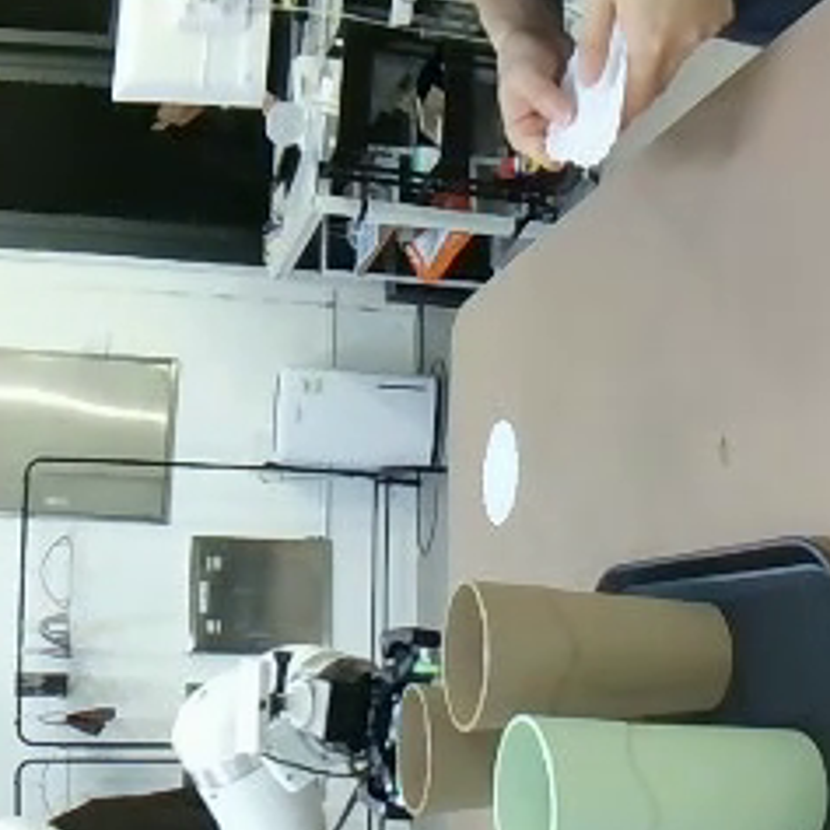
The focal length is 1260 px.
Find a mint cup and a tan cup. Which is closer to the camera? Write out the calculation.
Mint cup: at (593, 800), depth ≈ 58.0 cm
Tan cup: at (523, 649), depth ≈ 68.1 cm
Comparison: 58.0 < 68.1
Closer: mint cup
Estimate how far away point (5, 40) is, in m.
4.503
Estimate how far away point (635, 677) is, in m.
0.709
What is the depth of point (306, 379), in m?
4.565
